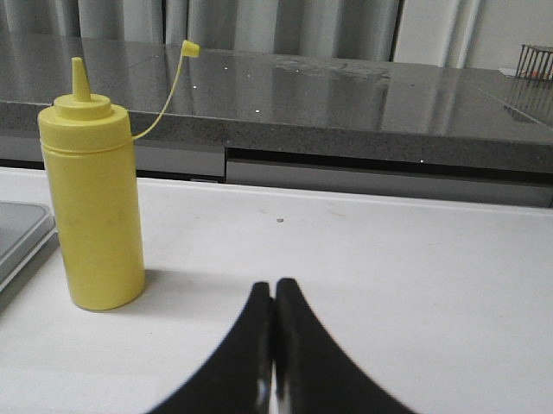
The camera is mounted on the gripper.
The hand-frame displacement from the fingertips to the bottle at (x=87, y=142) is 0.132 metres left, 0.003 metres up and 0.189 metres forward.
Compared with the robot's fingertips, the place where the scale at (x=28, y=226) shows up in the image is higher.
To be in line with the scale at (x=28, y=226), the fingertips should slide 0.236 metres left.
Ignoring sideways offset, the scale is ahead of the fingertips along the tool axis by 0.269 metres.
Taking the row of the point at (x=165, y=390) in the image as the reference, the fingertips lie above it.
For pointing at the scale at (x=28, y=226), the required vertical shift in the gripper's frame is down.
